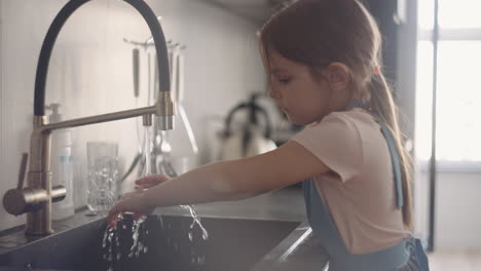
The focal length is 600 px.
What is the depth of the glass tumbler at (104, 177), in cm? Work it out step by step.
Edge pixels: (103, 141), (103, 211)
Real span ≈ 14.7 cm
Span in pixels = 211 − 141 = 70 px
Distance from the camera = focal length × real span / span in pixels = 600 × 14.7 / 70 = 126.0 cm
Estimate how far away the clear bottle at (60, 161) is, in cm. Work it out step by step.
Edge pixels: (57, 103), (64, 218)
Real span ≈ 21.4 cm
Span in pixels = √((64 − 57)² + (218 − 103)²) = 115 px
Distance from the camera = focal length × real span / span in pixels = 600 × 21.4 / 115 = 111.7 cm
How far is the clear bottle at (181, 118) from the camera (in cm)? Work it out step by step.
Edge pixels: (174, 54), (191, 168)
Real span ≈ 36.4 cm
Span in pixels = √((191 − 174)² + (168 − 54)²) = 115 px
Distance from the camera = focal length × real span / span in pixels = 600 × 36.4 / 115 = 189.9 cm
